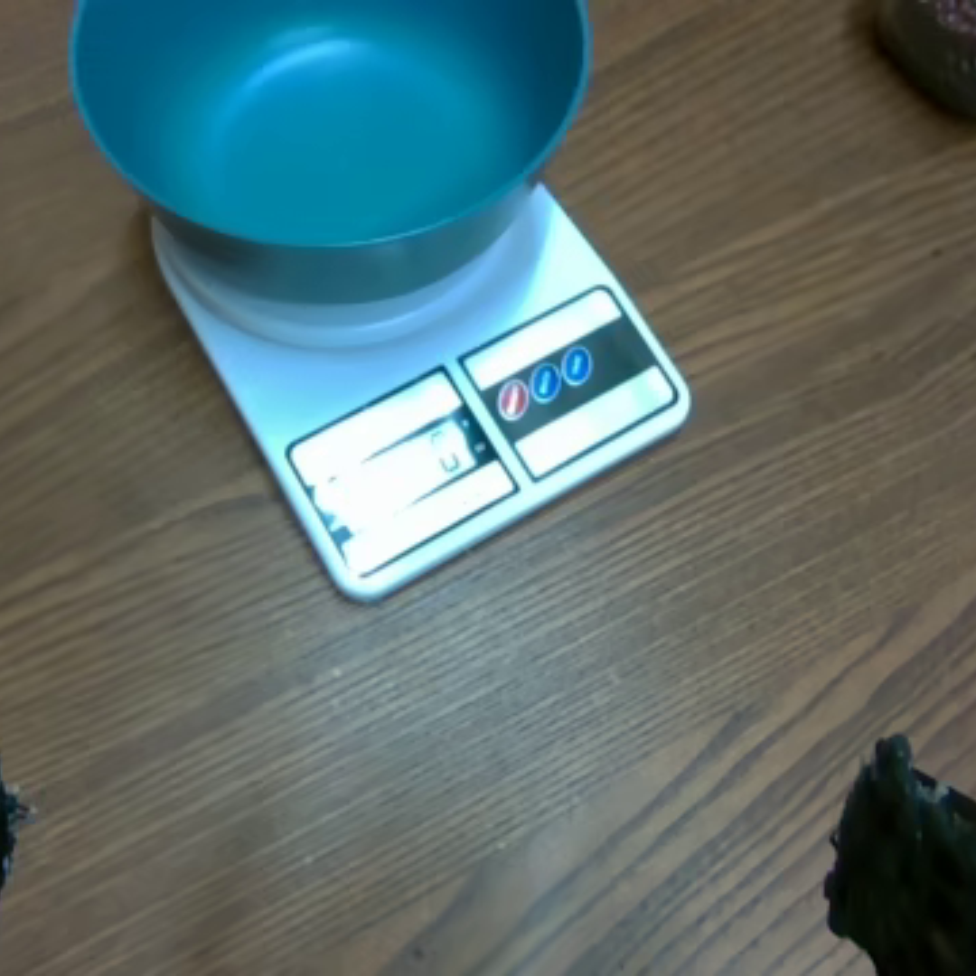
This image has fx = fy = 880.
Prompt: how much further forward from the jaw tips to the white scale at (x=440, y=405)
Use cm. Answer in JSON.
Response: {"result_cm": 23.5}

